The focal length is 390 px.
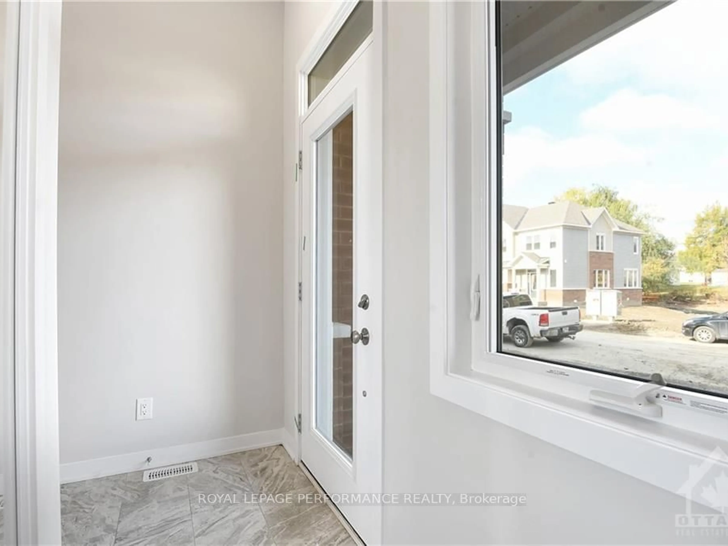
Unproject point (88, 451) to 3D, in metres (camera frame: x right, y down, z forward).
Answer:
(-1.53, 0.99, 2.18)

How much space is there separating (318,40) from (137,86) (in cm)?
113

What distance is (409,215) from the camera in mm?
1322

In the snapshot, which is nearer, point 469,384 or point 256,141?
point 469,384

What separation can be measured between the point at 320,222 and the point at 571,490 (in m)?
1.62

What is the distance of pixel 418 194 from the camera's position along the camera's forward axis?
1.28 meters

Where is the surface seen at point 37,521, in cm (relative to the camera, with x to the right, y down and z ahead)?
(-79, 60, 94)

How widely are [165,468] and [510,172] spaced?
241 cm

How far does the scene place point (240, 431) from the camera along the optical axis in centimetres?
254

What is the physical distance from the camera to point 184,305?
2.40m

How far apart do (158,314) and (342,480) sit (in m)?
1.44

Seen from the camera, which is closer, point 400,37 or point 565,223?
point 565,223

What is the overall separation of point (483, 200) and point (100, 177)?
2153mm

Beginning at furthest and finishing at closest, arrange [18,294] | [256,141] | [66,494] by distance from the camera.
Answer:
1. [256,141]
2. [66,494]
3. [18,294]

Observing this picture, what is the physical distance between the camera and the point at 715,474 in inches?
22.9

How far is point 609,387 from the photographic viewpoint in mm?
791

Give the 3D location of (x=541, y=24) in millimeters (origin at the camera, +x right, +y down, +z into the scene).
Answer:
(486, -683, 1082)

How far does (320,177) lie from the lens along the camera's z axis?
6.86ft

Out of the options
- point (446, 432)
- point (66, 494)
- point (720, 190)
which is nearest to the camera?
point (720, 190)

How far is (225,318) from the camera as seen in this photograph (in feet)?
8.22

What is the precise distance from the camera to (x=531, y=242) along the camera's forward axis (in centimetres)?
102

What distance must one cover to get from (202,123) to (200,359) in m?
1.47

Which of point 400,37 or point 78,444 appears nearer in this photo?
point 400,37
